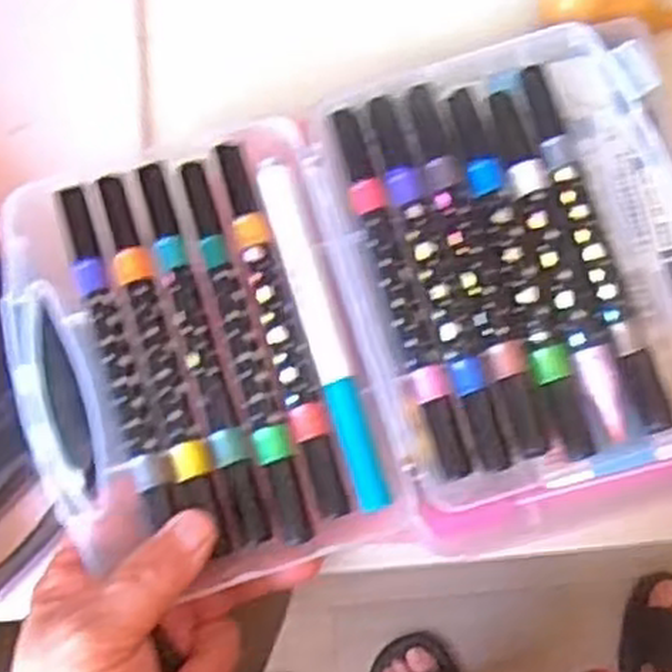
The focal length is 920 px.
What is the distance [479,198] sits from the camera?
13.57 inches

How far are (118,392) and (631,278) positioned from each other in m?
0.193

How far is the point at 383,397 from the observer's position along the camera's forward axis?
0.335 meters

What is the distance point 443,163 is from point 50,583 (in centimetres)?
20.9

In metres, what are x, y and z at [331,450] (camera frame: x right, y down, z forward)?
(-0.002, 0.042, 0.335)

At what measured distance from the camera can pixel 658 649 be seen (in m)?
1.012

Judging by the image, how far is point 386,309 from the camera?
13.46 inches

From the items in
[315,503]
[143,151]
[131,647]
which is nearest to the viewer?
[131,647]

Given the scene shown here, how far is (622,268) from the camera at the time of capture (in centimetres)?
33.6

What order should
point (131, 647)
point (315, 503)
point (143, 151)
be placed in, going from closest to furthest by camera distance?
point (131, 647)
point (315, 503)
point (143, 151)

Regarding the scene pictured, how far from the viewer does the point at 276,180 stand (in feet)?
1.166

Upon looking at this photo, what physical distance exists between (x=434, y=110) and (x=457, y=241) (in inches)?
2.16

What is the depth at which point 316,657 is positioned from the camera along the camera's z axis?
1045 mm

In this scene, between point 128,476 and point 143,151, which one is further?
point 143,151

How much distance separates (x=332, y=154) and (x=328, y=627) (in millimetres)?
802

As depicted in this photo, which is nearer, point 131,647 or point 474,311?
point 131,647

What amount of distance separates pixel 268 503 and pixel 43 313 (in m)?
0.108

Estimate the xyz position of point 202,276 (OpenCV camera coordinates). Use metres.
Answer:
(-0.049, -0.022, 0.349)

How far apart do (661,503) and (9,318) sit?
0.837 ft

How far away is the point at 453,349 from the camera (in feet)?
1.102

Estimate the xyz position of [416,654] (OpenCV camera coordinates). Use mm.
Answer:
(92, 365, 1035)

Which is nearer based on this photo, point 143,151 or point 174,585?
point 174,585

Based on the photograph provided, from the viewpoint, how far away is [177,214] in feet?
1.165
